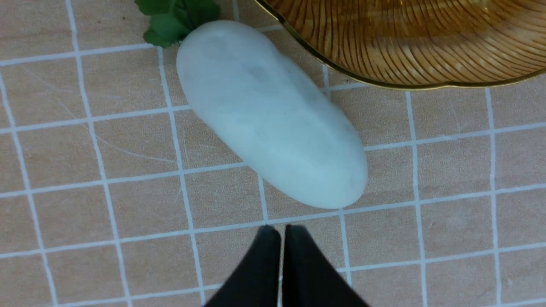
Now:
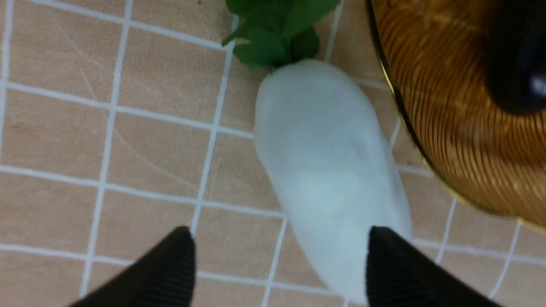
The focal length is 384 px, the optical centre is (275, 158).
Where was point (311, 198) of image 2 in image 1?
[234, 129]
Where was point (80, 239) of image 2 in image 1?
[105, 228]
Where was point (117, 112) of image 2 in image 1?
[94, 122]
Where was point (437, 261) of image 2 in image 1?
[414, 157]
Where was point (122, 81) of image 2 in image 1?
[89, 97]
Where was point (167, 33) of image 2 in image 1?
[107, 48]
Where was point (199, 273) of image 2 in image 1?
[203, 229]
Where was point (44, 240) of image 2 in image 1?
[80, 237]
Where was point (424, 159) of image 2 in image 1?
[331, 65]
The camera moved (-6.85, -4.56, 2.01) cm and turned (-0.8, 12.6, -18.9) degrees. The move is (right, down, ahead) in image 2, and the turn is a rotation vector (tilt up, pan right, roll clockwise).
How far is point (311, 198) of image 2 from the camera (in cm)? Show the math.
Match in image 1: (234, 129)
Lens distortion: small
Corrected for the turn = (234, 129) rotated by (0.8, -12.6, 18.9) degrees = (160, 96)
Shift in x = 160 - 311 = -151 px
Pixels from centre = 160 - 275 = -115 px
Depth = (focal length × move right - pixels from centre × move ahead) / shift = (384 × (-6.85) - (-115) × 2.01) / (-151) = (-2630.4 - (-231.15)) / (-151) = -2399.25 / (-151) = 15.9 cm
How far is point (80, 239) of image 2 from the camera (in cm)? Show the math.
Match in image 1: (105, 228)
Lens distortion: small
Corrected for the turn = (105, 228) rotated by (0.8, -12.6, 18.9) degrees = (-23, 150)
Shift in x = -23 - 80 = -103 px
Pixels from centre = -23 - 275 = -298 px
Depth = (focal length × move right - pixels from centre × move ahead) / shift = (384 × (-6.85) - (-298) × 2.01) / (-103) = (-2630.4 - (-598.98)) / (-103) = -2031.42 / (-103) = 19.7 cm
